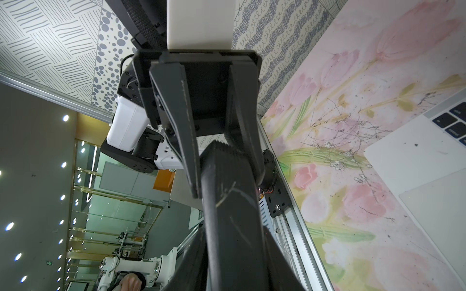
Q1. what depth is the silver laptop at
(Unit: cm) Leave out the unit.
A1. 23.8

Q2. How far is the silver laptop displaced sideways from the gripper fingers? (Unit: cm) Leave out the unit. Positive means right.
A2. 27.0

